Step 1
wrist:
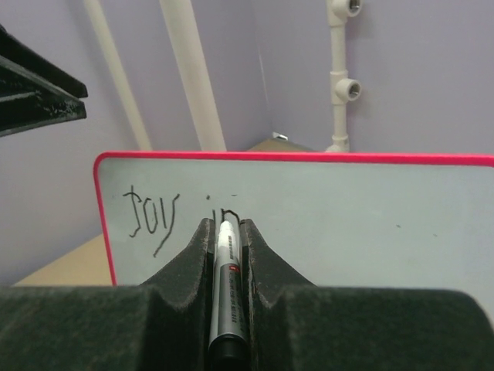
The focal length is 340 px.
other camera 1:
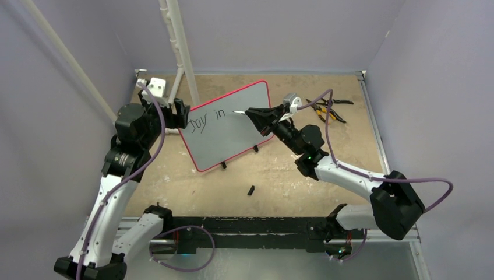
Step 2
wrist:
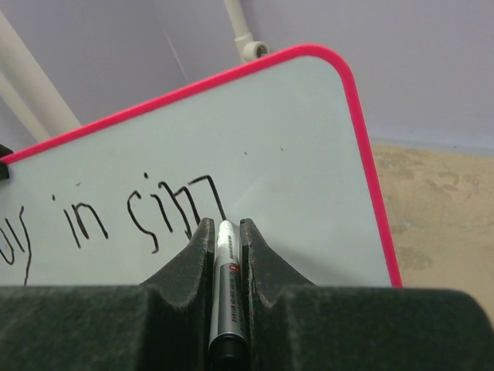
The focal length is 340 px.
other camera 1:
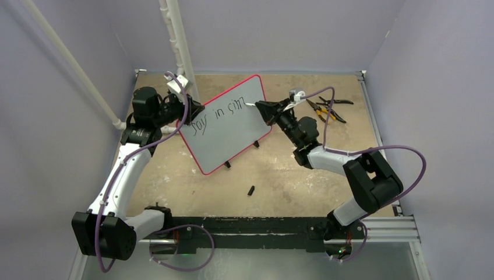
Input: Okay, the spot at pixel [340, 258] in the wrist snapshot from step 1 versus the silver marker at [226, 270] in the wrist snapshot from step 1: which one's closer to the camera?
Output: The silver marker at [226, 270] in the wrist snapshot from step 1.
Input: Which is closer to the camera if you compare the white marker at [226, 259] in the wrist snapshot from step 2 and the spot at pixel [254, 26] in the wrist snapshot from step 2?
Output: The white marker at [226, 259] in the wrist snapshot from step 2.
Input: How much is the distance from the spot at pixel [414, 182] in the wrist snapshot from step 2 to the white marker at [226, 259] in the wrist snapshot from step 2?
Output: 40.6cm.
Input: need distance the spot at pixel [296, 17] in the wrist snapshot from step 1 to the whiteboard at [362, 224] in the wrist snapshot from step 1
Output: 59.5cm.
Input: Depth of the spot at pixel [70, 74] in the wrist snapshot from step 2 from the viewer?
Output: 64.2cm.
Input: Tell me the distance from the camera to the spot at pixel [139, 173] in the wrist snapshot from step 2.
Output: 20.7cm.
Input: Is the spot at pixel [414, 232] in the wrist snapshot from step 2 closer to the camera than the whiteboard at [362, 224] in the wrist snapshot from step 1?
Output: No.
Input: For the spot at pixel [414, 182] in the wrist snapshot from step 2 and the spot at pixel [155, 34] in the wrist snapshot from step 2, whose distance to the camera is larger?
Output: The spot at pixel [155, 34] in the wrist snapshot from step 2.
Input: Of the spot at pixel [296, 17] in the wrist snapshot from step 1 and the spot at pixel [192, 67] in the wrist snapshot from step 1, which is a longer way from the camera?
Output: The spot at pixel [296, 17] in the wrist snapshot from step 1.
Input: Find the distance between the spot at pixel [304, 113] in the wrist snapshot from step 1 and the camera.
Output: 80.7cm.
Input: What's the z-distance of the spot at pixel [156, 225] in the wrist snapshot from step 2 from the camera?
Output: 21.6cm.
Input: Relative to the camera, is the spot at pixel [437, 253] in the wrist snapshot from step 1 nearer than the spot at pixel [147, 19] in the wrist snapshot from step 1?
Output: Yes.
